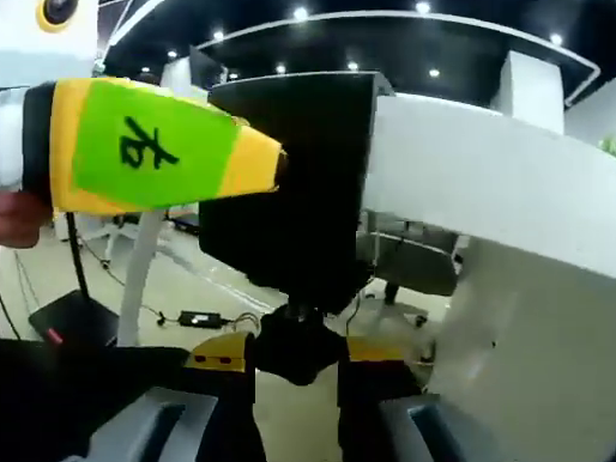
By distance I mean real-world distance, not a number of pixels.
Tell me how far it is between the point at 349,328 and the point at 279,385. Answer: They're about 48.6 cm apart.
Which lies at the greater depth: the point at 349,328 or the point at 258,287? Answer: The point at 258,287, by depth.
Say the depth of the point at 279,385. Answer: It's roughly 76.1 cm from the lens.
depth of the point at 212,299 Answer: Somewhere near 117.8 cm.
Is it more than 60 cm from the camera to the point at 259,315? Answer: yes
